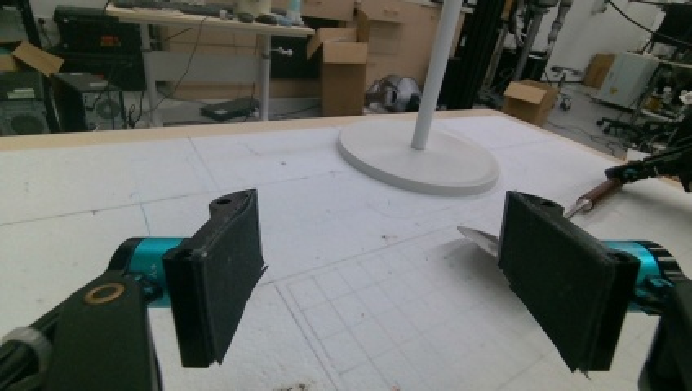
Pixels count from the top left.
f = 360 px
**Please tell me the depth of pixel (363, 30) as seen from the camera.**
approximately 2.56 metres

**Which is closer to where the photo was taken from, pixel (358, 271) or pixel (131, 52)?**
pixel (358, 271)

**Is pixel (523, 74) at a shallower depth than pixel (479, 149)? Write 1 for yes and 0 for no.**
0

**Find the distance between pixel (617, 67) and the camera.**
approximately 3.87 metres

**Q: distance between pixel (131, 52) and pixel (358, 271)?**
approximately 2.80 metres

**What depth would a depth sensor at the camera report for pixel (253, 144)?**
approximately 0.43 metres

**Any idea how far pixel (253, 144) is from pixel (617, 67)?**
approximately 4.83 metres

